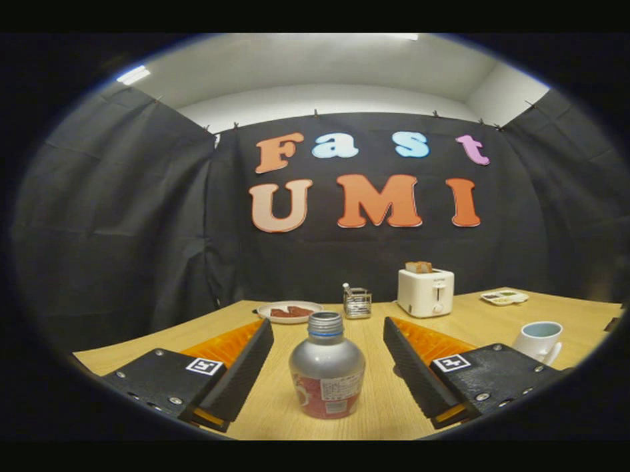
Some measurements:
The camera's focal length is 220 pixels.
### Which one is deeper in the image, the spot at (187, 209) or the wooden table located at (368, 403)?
The spot at (187, 209).

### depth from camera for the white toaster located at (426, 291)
About 54.0 cm.

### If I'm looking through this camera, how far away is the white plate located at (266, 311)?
About 70.8 cm.

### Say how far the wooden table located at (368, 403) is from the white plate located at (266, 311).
About 56.8 cm.

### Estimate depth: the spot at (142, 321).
About 74.5 cm.

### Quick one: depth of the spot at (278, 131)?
About 119.1 cm.

